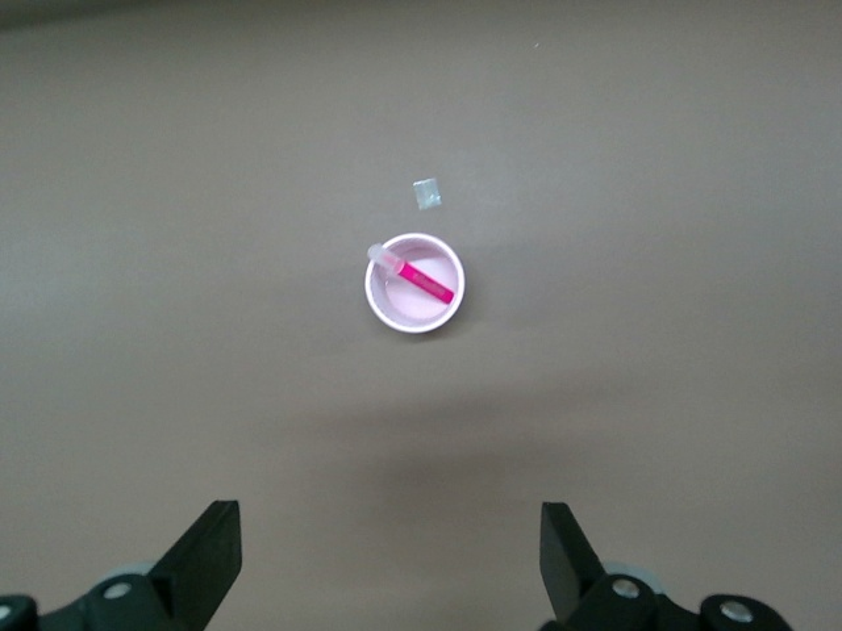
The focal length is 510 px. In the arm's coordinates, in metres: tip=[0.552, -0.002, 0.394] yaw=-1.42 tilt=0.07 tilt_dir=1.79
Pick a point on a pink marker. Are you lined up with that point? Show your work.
Pink marker: pixel (378, 253)
Going straight down, the gripper lands at: (441, 344)
Offset right in the image: about -0.052 m
Offset up in the image: about 0.097 m
Image right, in the arm's axes = (cos(yaw), sin(yaw)) = (cos(-1.42), sin(-1.42)) = (0.150, -0.989)
Image up, in the arm's axes = (-sin(yaw), cos(yaw)) = (0.989, 0.150)
Move = offset right * image right + offset up * image up = -0.052 * (0.150, -0.989) + 0.097 * (0.989, 0.150) = (0.088, 0.066) m
Goal = tip + move = (0.552, -0.002) + (0.088, 0.066) = (0.640, 0.064) m
Length of the move = sqrt(0.088^2 + 0.066^2) = 0.110 m
Lined up (within 0.02 m)? 0.110 >= 0.02, so no
